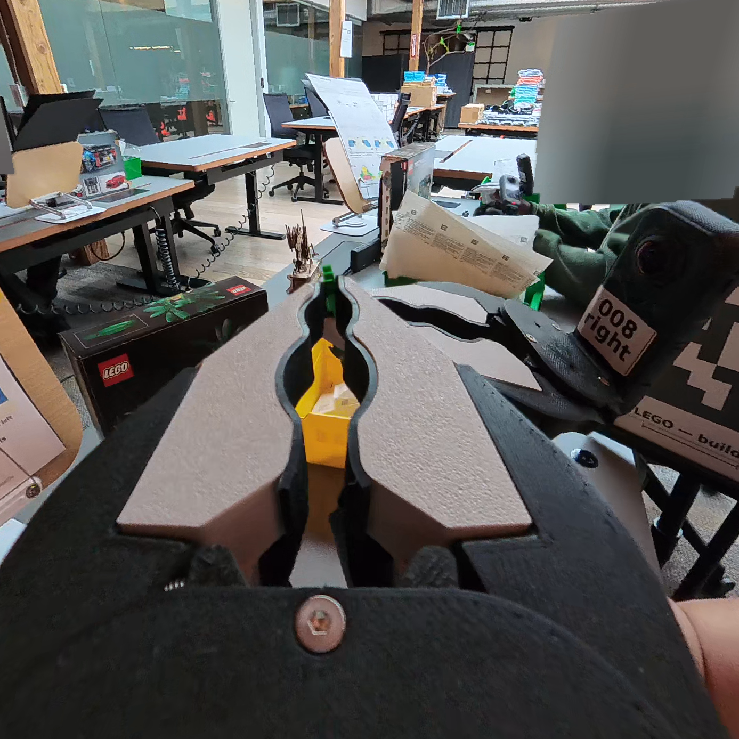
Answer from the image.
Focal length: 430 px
Question: What's the range from the camera to the point at x=529, y=90? Roughly is fine.
Answer: The point at x=529, y=90 has a depth from the camera of 468 cm.

Question: What is the Euclidean distance between the point at x=64, y=364 and the point at x=529, y=90? Roughly is fine.
Answer: A straight line from the point at x=64, y=364 to the point at x=529, y=90 would be 528 cm long.

Question: quick q: the point at x=574, y=335 farther from cam than the point at x=425, y=155? Reply YES or NO.
Answer: NO

Question: which one closer to camera, the point at x=570, y=637 or the point at x=64, y=364?
Answer: Between the point at x=570, y=637 and the point at x=64, y=364, the lens is nearest to the point at x=570, y=637.

